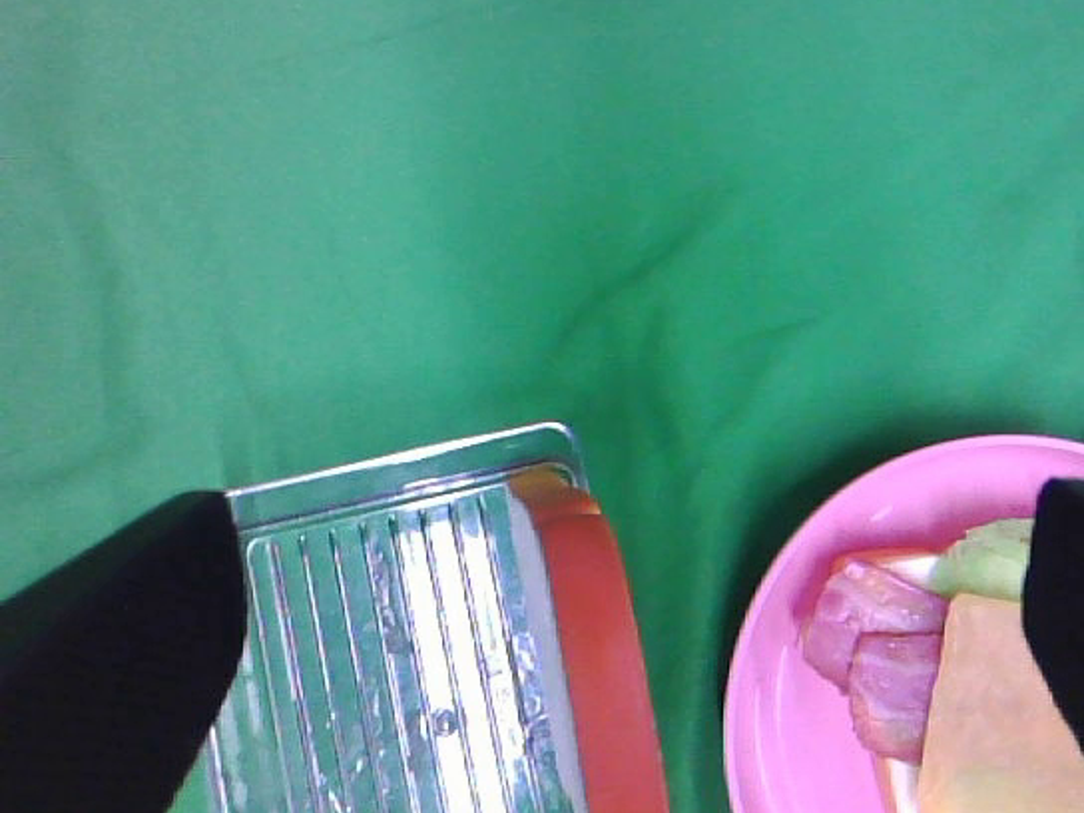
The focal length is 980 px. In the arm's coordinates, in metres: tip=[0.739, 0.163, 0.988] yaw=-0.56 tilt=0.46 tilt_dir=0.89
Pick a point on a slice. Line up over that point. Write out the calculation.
Slice: at (1003, 756)
Where the gripper would land: (576, 443)
Offset right in the picture ≈ 0.150 m
Offset up in the picture ≈ -0.103 m
Picture right, in the arm's axes = (cos(yaw), sin(yaw)) = (cos(-0.56), sin(-0.56)) = (0.847, -0.531)
Picture up, in the arm's axes = (-sin(yaw), cos(yaw)) = (0.531, 0.847)
Move = offset right · picture right + offset up · picture up = 0.150 · (0.847, -0.531) + (-0.103) · (0.531, 0.847) = (0.072, -0.167) m
Target = tip + move = (0.739, 0.163) + (0.072, -0.167) = (0.811, -0.004) m
Length of the move = √(0.072² + (-0.167)²) = 0.182 m
Already lined up (within 0.02 m)? 0.182 ≥ 0.02, so no
